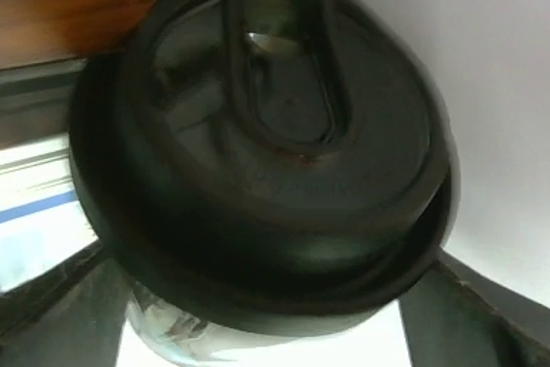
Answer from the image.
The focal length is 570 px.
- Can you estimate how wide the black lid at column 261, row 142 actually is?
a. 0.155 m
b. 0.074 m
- b
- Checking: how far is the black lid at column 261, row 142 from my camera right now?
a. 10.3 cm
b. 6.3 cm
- a
